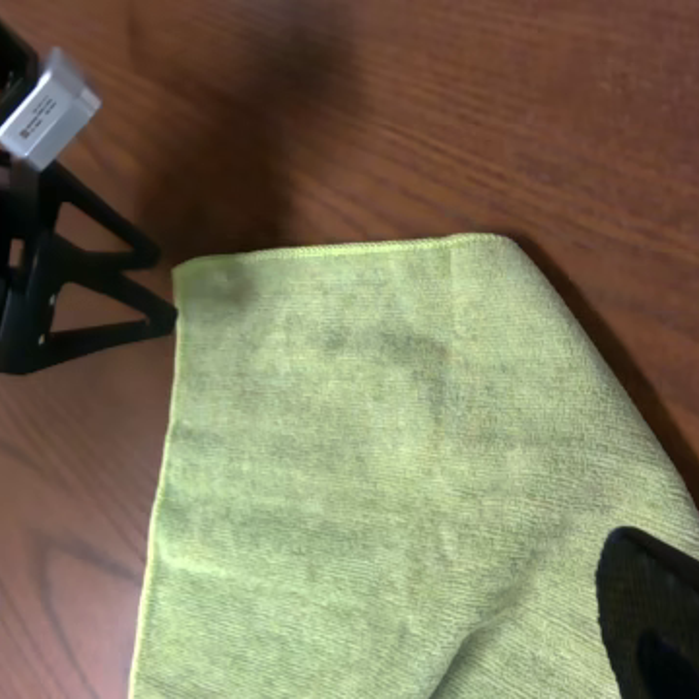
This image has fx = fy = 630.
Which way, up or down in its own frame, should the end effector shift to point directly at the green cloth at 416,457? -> Down.
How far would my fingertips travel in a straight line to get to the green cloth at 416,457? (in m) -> 0.200 m.
